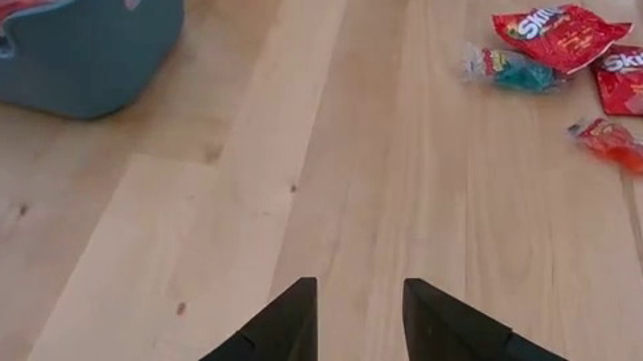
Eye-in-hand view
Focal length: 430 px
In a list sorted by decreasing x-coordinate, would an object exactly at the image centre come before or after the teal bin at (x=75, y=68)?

before

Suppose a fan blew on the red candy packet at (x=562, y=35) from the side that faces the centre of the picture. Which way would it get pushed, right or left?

right

